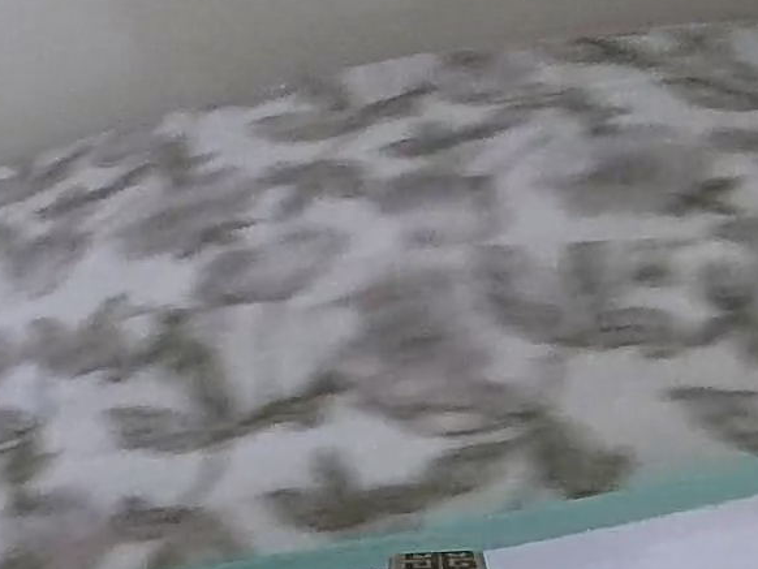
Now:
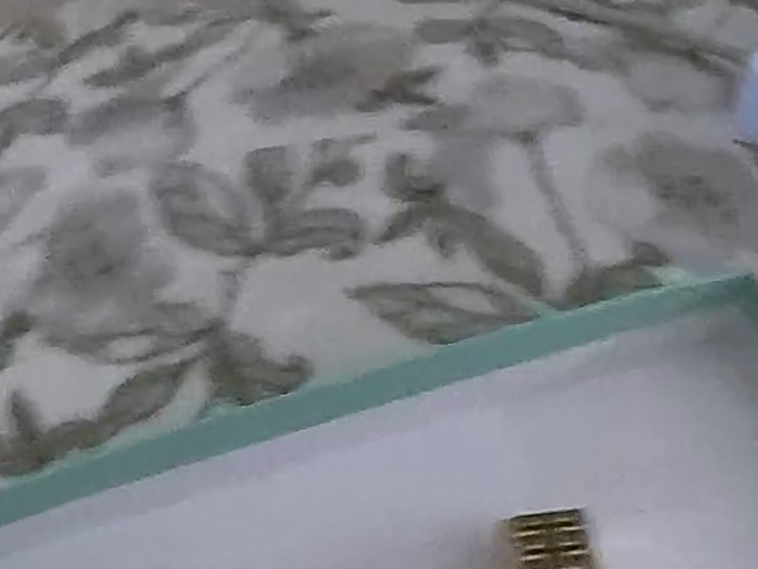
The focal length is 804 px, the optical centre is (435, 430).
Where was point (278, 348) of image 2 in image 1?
[603, 438]
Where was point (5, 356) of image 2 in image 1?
[315, 413]
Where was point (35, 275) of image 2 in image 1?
[348, 337]
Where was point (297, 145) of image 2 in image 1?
[613, 242]
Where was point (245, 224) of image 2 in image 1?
[564, 314]
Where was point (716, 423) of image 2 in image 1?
out of view
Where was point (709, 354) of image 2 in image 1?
out of view
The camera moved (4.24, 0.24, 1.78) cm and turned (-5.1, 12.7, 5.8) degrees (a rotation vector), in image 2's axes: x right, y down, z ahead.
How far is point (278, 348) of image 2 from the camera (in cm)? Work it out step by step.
In image 1: (603, 438)
Lens distortion: small
Corrected for the turn = (603, 438) rotated by (5.1, -12.7, -5.8) degrees = (419, 359)
Disparity in x = 419 - 278 = 141 px
Pixels from centre = 419 - 435 = -16 px
Depth = (focal length × move right - pixels from centre × move ahead) / disparity = (804 × 4.24 - (-16) × 1.78) / 141 = (3408.96 - (-28.48)) / 141 = 3437.44 / 141 = 24.4 cm
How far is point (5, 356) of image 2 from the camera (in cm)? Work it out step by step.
In image 1: (315, 413)
Lens distortion: too large to triangulate
Depth by eye ≈ 24.5 cm
